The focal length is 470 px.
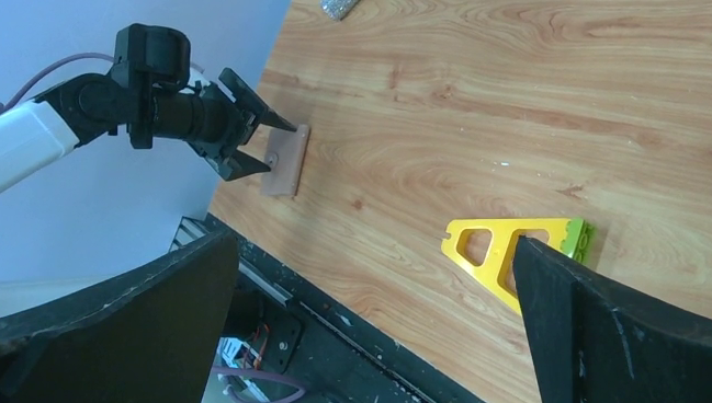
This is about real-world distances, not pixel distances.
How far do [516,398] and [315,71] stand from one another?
1.737 feet

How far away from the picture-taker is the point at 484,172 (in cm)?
47.1

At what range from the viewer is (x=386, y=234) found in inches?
21.36

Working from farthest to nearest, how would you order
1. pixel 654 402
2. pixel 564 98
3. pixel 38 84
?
pixel 38 84, pixel 564 98, pixel 654 402

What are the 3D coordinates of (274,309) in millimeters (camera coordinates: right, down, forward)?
(-105, 142, 638)

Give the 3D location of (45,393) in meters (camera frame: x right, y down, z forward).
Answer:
(-0.044, 0.028, 0.072)

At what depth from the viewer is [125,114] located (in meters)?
0.504

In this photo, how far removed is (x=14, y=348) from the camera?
0.223 ft

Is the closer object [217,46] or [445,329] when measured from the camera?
[445,329]

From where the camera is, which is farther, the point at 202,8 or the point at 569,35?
the point at 202,8

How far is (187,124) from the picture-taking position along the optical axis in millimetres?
563

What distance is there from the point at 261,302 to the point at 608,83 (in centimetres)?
49.9

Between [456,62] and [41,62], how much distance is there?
1.917 feet

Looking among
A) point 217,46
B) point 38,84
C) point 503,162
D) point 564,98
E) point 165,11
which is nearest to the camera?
point 564,98

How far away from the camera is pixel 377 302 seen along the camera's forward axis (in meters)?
0.527

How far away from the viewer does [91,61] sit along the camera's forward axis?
0.725 m

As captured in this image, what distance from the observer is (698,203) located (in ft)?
1.097

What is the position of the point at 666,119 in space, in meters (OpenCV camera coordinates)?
(0.254, -0.067, 0.362)

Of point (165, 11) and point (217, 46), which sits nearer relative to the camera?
point (165, 11)

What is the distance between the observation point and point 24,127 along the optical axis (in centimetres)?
44.8

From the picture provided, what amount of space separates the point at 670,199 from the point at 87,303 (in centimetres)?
39.1

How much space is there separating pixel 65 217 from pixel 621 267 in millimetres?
783

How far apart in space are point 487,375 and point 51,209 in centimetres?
69.1
